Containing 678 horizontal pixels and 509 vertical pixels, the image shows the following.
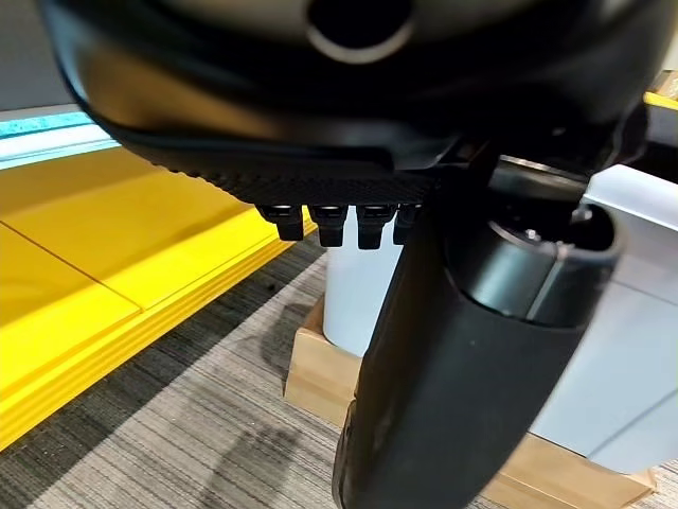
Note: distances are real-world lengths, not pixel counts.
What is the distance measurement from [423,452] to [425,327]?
0.03 meters

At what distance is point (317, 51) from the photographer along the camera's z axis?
0.04 m

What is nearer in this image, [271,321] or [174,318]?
[174,318]

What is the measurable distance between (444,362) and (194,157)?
6.1 cm

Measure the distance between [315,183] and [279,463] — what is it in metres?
0.56

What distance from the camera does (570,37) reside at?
40 mm

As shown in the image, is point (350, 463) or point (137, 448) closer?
point (350, 463)

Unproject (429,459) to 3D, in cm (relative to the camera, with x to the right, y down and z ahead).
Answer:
(1.8, 4.5, 7.5)

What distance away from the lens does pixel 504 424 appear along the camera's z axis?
0.07 metres

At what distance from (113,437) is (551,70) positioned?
2.162ft

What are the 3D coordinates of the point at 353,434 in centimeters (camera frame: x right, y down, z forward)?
(0.1, 4.5, 8.8)

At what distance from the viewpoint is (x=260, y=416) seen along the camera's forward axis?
550 mm

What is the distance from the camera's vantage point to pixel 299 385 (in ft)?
1.75

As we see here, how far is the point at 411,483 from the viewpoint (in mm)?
80

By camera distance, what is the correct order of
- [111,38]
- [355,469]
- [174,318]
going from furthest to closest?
1. [174,318]
2. [355,469]
3. [111,38]

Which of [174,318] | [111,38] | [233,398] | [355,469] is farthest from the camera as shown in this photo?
[233,398]

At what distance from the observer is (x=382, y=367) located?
0.244 feet

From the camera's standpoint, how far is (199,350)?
615 millimetres

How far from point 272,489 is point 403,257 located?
1.780ft

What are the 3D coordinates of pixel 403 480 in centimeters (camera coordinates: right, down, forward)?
(1.3, 5.3, 8.0)

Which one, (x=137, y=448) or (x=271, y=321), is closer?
(x=137, y=448)

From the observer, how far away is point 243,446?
0.51 m

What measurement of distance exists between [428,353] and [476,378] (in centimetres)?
1.0
